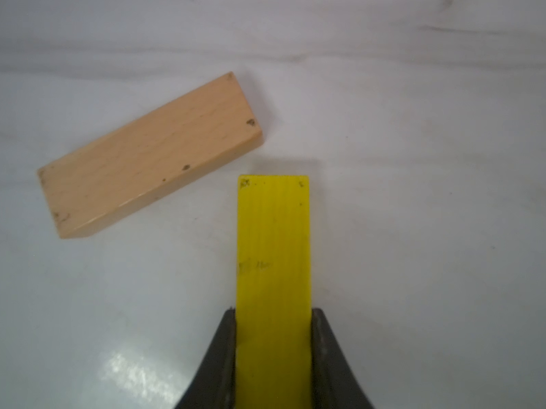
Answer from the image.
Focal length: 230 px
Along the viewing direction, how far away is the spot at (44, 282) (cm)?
9.8 cm
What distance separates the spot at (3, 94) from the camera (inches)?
4.1 in
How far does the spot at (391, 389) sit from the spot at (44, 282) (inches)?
6.0 in
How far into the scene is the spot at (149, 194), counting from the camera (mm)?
92 mm
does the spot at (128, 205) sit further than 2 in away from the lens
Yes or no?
yes
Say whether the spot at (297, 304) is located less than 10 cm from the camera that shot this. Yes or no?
yes
